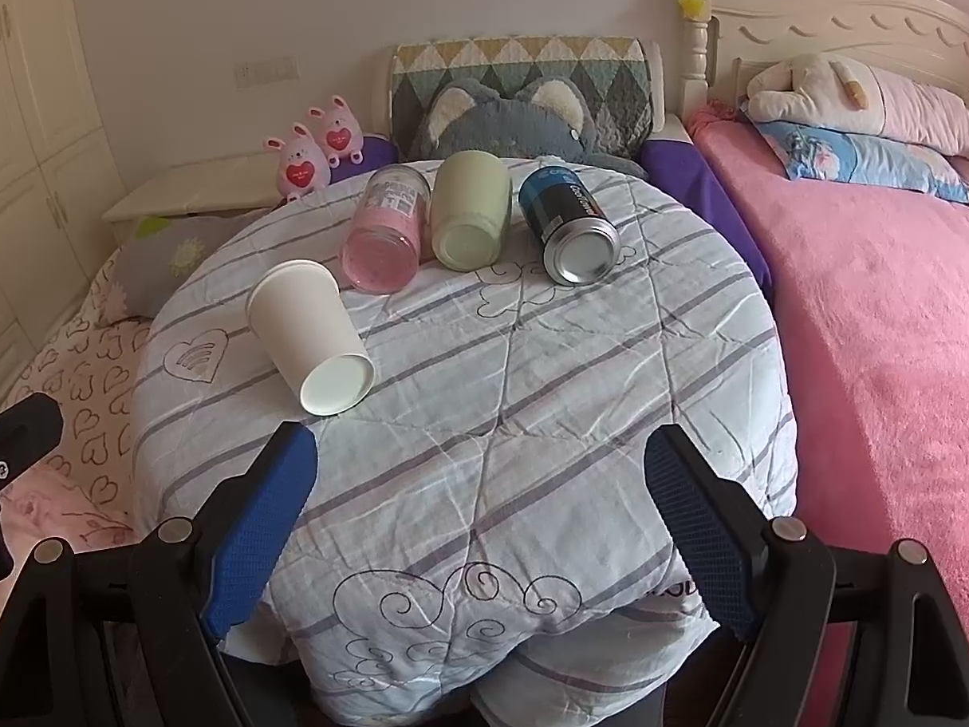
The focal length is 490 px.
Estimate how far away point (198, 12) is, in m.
1.29
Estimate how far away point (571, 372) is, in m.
0.32
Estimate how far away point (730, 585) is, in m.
0.07
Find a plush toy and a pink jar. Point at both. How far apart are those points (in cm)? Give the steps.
Plush toy: pixel (879, 103), depth ≈ 86.3 cm
Pink jar: pixel (388, 231), depth ≈ 38.7 cm
Difference across the image ≈ 118.6 cm
Depth difference = 86.3 - 38.7 = 47.6 cm
Distance = √(difference across the image² + depth difference²) = √(118.6² + 47.6²) = 127.8 cm
